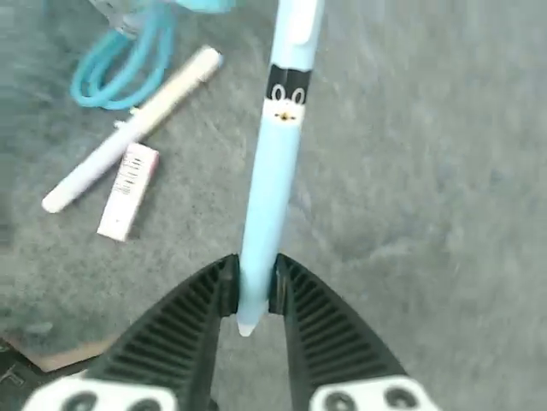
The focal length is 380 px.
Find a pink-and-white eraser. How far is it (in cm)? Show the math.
Position in the image: (139, 160)
Endpoints: (109, 237), (145, 146)
Apparent span = sqrt((145 - 109)**2 + (237 - 146)**2) = 98 px
True span ~ 5.8 cm
Distance = focal length * true span / apparent span = 380 * 5.8 / 98 = 22.5 cm
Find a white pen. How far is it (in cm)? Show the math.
Position in the image: (203, 63)
Endpoints: (44, 208), (217, 52)
Apparent span = sqrt((217 - 44)**2 + (208 - 52)**2) = 233 px
True span ~ 14.2 cm
Distance = focal length * true span / apparent span = 380 * 14.2 / 233 = 23.2 cm
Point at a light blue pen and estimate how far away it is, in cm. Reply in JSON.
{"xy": [299, 16], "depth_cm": 9.5}
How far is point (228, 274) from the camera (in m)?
0.12
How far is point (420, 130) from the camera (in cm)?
28.7
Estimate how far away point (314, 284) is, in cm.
11.5
